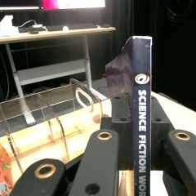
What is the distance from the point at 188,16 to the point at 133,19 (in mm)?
407

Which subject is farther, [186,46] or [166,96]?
[166,96]

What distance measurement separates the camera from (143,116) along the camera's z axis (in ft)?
0.23

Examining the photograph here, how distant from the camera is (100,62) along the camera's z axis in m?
2.46

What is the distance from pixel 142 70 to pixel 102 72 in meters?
2.48

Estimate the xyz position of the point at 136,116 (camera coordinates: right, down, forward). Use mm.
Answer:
(16, 8, 72)

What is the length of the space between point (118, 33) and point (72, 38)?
0.76 meters

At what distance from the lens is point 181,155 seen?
2.29 inches

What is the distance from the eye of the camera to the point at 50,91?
425mm

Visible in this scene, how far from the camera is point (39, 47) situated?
6.001 feet

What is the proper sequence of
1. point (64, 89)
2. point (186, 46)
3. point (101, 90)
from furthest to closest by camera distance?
point (101, 90) > point (186, 46) > point (64, 89)

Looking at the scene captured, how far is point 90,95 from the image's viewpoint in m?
0.36

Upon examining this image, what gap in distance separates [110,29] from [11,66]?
3.082ft

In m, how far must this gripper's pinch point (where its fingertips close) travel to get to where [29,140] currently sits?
0.41

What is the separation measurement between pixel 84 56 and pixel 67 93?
5.338 feet

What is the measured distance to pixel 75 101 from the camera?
1.470 feet

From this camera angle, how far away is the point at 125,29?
8.084 feet

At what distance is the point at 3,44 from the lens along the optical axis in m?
1.79

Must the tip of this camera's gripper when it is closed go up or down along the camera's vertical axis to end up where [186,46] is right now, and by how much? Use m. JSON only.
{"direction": "up", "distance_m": 0.416}

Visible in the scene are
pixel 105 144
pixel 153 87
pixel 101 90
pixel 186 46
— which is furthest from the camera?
pixel 101 90

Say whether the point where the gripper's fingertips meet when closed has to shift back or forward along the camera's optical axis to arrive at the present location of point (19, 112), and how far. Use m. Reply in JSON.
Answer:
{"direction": "forward", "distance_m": 0.299}

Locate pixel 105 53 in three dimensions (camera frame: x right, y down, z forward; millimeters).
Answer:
(112, -614, 2450)

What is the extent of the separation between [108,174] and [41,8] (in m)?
1.86

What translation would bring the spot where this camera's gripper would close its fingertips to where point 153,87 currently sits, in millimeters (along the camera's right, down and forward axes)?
(494, -103, 1500)

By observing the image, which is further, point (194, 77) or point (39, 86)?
point (39, 86)

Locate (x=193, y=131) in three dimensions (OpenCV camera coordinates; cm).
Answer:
(25.6, 8.9, 44.9)

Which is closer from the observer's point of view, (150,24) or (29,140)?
(29,140)
